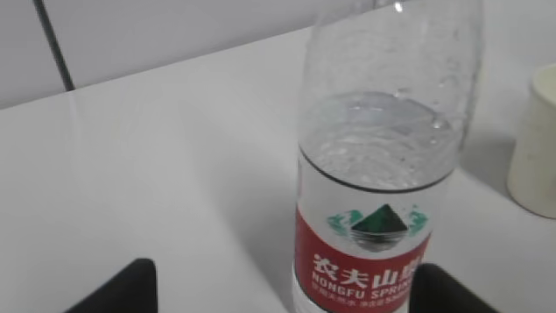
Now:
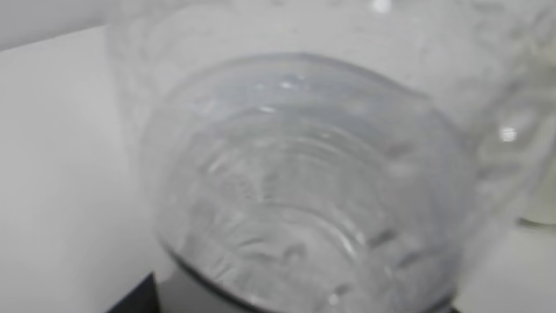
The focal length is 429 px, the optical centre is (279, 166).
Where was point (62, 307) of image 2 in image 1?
[207, 229]
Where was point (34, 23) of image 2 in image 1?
[178, 48]
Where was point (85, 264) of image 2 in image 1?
[218, 208]
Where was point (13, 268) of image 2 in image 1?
[176, 206]
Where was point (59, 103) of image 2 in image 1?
[196, 106]
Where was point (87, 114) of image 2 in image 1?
[216, 115]
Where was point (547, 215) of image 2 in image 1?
[545, 205]
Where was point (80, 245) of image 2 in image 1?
[215, 196]
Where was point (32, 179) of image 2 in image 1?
[183, 155]
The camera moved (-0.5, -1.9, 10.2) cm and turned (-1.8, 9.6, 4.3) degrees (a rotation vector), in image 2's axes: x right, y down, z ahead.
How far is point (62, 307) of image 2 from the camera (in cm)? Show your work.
Match in image 1: (207, 229)
Lens distortion: small
With the camera's turn undone = (207, 229) rotated by (1.8, -9.6, -4.3) degrees = (136, 226)
Parallax in y = 226 − 307 = -81 px
Pixels from centre = 226 − 166 = 60 px
Depth = (focal length × move down − pixels from centre × move ahead) / parallax = (429 × (-1.9) − 60 × 10.2) / (-81) = (-815.1 − 612) / (-81) = -1427.1 / (-81) = 17.6 cm
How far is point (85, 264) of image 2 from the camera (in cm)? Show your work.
Match in image 1: (218, 208)
Lens distortion: small
With the camera's turn undone = (218, 208) rotated by (1.8, -9.6, -4.3) degrees = (145, 203)
Parallax in y = 203 − 264 = -61 px
Pixels from centre = 203 − 166 = 37 px
Depth = (focal length × move down − pixels from centre × move ahead) / parallax = (429 × (-1.9) − 37 × 10.2) / (-61) = (-815.1 − 377.4) / (-61) = -1192.5 / (-61) = 19.5 cm
